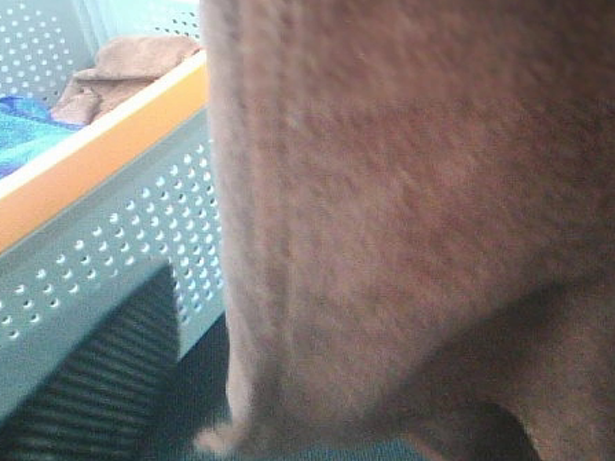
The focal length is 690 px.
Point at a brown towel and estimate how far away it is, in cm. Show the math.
Location: (131, 62)
Edges: (53, 114), (168, 36)
Size in the image = √((168 - 53)² + (114 - 36)²) = 139 px
Real size ≈ 8.8 cm
Distance from the camera = focal length · real size / size in the image = 690 · 8.8 / 139 = 43.7 cm
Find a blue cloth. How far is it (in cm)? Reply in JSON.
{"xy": [15, 128], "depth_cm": 41.0}
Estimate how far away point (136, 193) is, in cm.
30.2
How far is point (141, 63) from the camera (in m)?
0.448
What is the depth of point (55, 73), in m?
0.463
